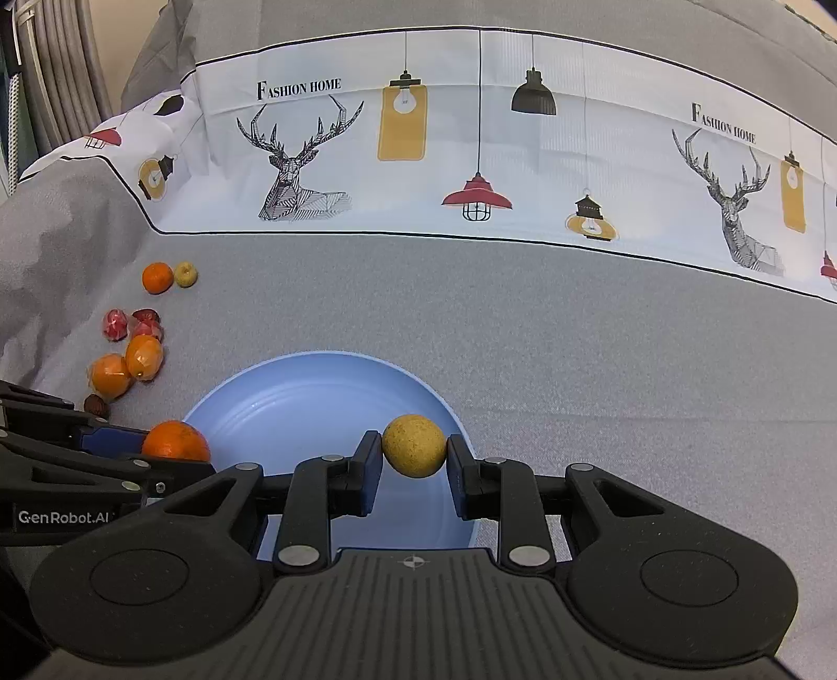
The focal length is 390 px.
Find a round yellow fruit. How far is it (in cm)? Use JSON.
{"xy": [414, 442], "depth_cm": 13.5}
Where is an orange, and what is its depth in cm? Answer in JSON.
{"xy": [172, 438], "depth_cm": 15.8}
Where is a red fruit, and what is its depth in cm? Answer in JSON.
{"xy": [114, 324], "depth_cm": 30.8}
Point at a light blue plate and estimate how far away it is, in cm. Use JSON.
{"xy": [289, 409], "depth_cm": 26.0}
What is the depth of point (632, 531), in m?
0.06
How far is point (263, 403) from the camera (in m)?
0.26
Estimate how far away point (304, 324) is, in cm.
32.7
